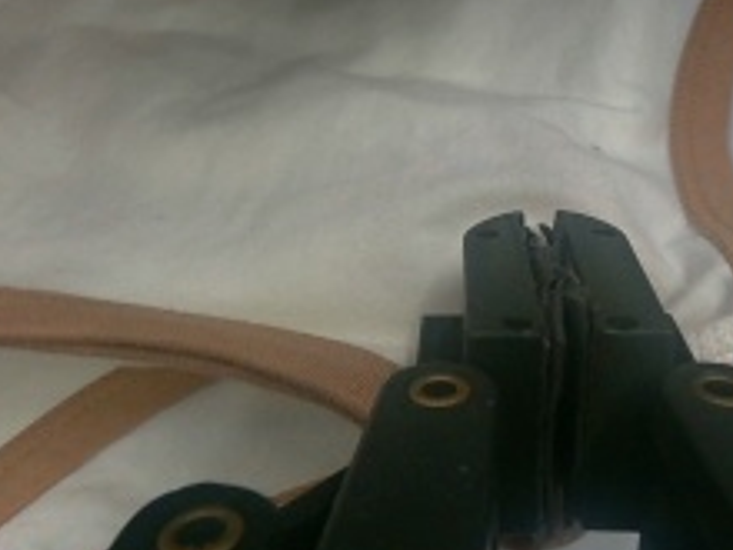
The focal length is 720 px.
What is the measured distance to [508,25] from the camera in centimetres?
15.9

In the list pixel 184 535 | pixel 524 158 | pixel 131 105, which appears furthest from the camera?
pixel 131 105

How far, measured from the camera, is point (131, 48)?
0.182m

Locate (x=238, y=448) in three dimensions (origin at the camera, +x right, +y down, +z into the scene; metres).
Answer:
(-0.020, 0.028, 0.122)

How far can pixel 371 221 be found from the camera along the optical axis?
0.133 m

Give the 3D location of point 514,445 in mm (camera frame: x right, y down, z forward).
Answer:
(17, 19, 81)

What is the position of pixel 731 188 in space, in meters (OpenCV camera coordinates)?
(0.068, -0.016, 0.127)

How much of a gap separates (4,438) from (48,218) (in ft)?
0.165

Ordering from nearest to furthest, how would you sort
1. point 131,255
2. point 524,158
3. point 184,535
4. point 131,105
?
point 184,535 → point 524,158 → point 131,255 → point 131,105

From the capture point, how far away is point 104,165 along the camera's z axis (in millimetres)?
167

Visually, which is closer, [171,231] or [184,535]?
[184,535]

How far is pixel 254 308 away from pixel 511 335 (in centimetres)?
6.4

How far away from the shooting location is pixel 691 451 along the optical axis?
62mm

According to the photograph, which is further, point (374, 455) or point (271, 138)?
point (271, 138)

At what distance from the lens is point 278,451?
4.73 inches

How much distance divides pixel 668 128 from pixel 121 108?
0.399ft

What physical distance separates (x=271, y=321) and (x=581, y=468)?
68 mm

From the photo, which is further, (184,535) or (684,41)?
(684,41)

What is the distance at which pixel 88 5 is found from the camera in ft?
0.629

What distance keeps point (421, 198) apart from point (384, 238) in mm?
10

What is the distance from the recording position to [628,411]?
3.01 inches

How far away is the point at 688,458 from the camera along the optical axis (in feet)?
0.205
